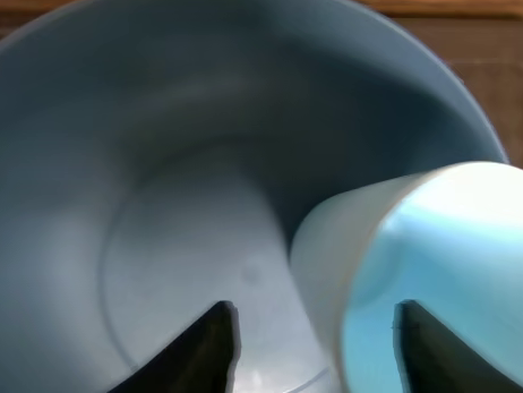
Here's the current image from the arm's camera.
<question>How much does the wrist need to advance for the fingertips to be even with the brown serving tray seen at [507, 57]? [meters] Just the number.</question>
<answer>0.13</answer>
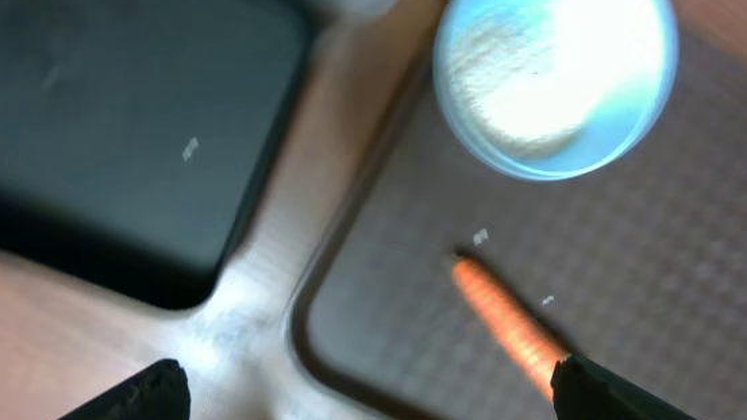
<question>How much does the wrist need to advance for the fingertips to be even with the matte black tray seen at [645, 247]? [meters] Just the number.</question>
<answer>0.18</answer>
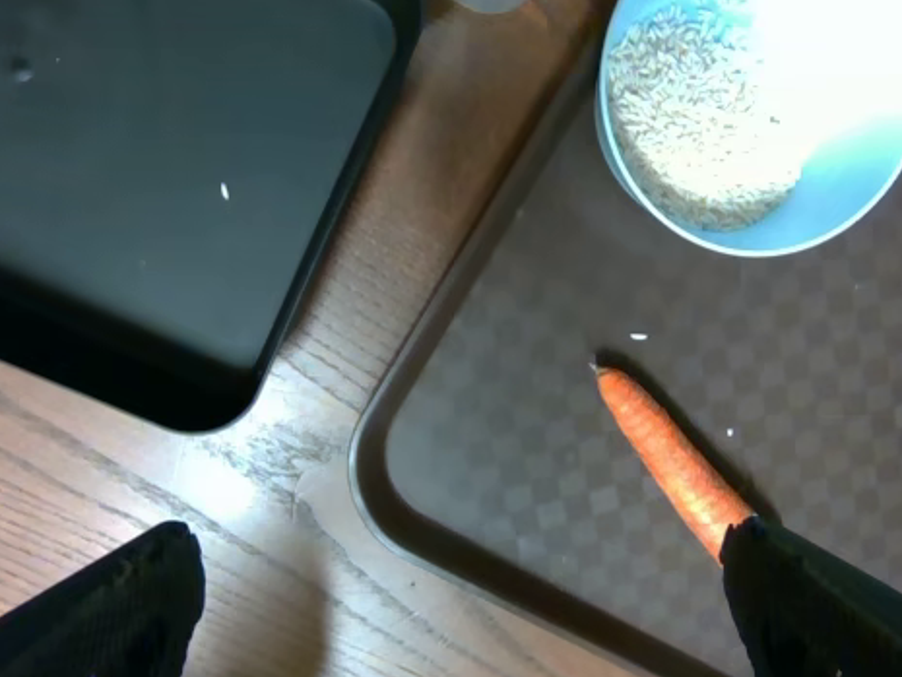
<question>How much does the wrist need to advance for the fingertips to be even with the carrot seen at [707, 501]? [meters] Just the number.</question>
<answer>0.14</answer>
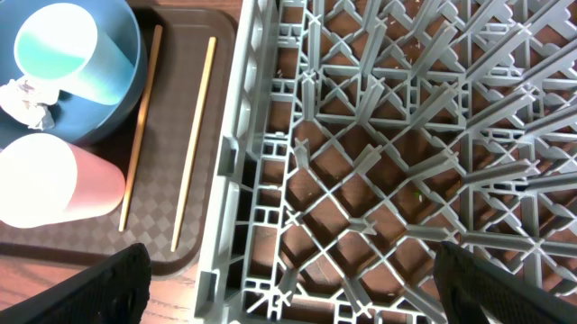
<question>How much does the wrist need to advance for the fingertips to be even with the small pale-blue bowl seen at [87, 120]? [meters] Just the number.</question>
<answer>0.25</answer>
